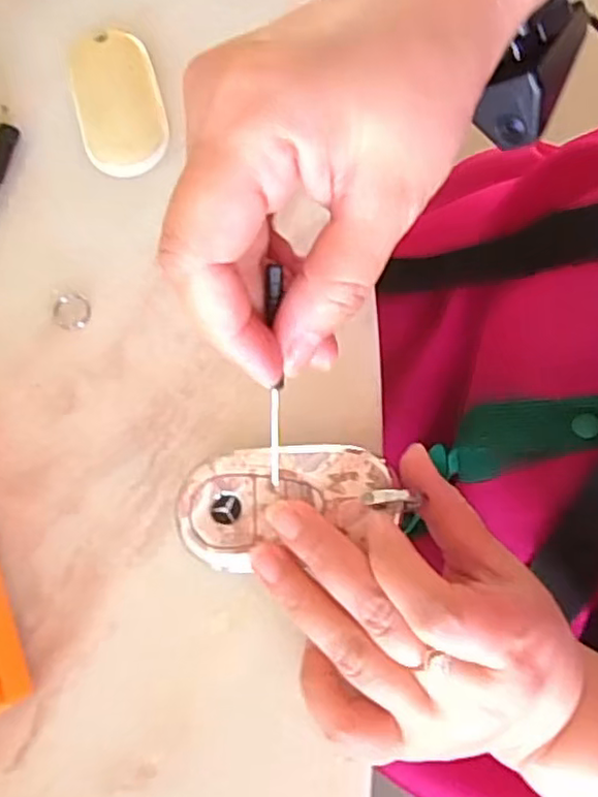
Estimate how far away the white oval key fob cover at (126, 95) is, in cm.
31.2
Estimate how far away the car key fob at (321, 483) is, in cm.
24.7
